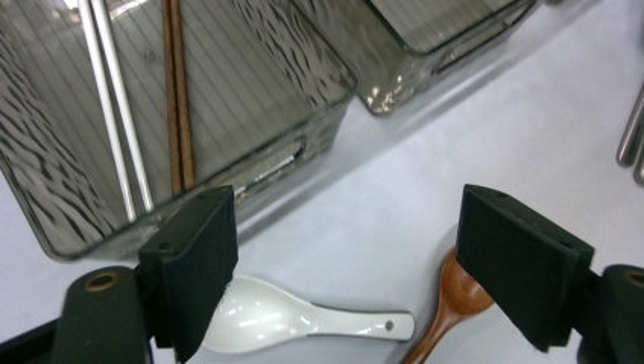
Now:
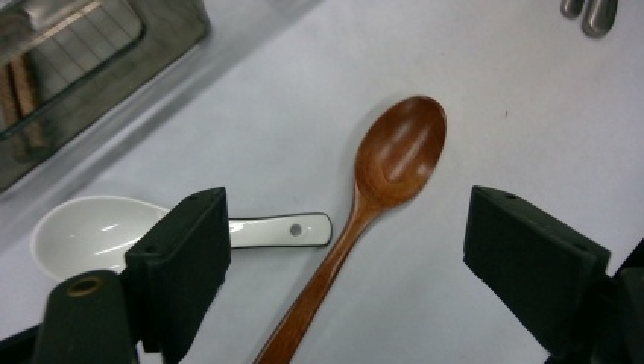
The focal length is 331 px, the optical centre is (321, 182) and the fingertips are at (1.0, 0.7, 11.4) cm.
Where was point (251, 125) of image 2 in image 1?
[356, 225]
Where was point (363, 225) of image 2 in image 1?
[443, 328]
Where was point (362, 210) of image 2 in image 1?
[443, 313]
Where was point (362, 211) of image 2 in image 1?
[443, 314]
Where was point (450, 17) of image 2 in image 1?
[524, 154]
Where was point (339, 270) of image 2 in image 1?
out of view
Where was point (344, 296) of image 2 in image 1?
out of view
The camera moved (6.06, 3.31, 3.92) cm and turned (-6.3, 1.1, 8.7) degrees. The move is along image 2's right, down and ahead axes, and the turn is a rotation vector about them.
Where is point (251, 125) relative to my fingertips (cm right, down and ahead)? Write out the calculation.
In image 1: (356, 225)
Lens distortion: small
Without the rotation = (356, 225) rotated by (6.3, -1.1, -8.7) degrees = (353, 183)
Shift in x = 353 - 251 = 102 px
Pixels from centre = 353 - 321 = 32 px
Depth = (focal length * move right - pixels from centre * move ahead) / shift = (331 * 6.06 - 32 * 3.92) / 102 = (2005.86 - 125.44) / 102 = 1880.42 / 102 = 18.4 cm
Right of the camera = (x - centre x) * depth / focal length = (251 - 321) * 18.4 / 331 = -3.9 cm
Down from the camera = (y - centre y) * depth / focal length = (125 - 182) * 18.4 / 331 = -3.2 cm
Offset = (right, down, depth) - fingertips = (-3.9, -3.2, 18.4) - (1.0, 0.7, 11.4) = (-4.9, -3.9, 7.0) cm
Between the fingers? no
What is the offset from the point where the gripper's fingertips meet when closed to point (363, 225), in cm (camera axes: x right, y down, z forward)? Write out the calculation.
In image 1: (443, 328)
Lens distortion: small
Without the rotation = (443, 328) rotated by (6.3, -1.1, -8.7) degrees = (448, 267)
Shift in x = 448 - 363 = 85 px
Pixels from centre = 448 - 321 = 127 px
Depth = (focal length * move right - pixels from centre * move ahead) / shift = (331 * 6.06 - 127 * 3.92) / 85 = (2005.86 - 497.84) / 85 = 1508.02 / 85 = 17.7 cm
Right of the camera = (x - centre x) * depth / focal length = (363 - 321) * 17.7 / 331 = 2.2 cm
Down from the camera = (y - centre y) * depth / focal length = (225 - 182) * 17.7 / 331 = 2.3 cm
Offset = (right, down, depth) - fingertips = (2.2, 2.3, 17.7) - (1.0, 0.7, 11.4) = (1.2, 1.6, 6.3) cm
Between the fingers? no
